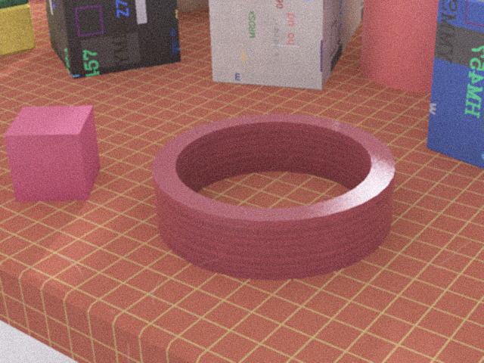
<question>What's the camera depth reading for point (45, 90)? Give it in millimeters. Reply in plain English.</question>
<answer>459 mm from the camera.</answer>
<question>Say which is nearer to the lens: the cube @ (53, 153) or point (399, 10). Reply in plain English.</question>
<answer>The cube @ (53, 153) is nearer.</answer>
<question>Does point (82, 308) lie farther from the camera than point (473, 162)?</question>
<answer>no</answer>
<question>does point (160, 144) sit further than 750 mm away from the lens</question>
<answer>no</answer>
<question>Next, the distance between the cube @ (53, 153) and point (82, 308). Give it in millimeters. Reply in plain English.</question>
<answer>Roughly 81 mm in a straight line.</answer>
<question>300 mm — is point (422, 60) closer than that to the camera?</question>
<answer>no</answer>
